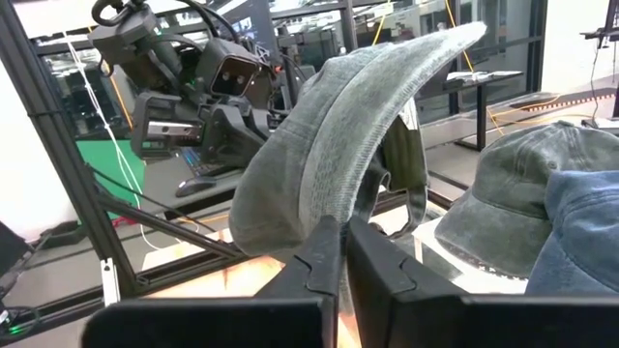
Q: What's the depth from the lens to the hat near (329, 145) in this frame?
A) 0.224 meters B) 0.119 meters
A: B)
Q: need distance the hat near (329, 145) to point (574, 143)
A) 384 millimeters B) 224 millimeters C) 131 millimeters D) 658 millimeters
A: A)
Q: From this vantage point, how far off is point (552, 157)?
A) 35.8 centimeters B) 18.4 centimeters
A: A)
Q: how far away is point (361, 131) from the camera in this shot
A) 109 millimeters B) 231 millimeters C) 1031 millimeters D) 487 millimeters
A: A)
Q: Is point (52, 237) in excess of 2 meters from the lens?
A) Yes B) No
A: A)
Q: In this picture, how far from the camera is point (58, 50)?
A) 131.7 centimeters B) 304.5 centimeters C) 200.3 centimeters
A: B)
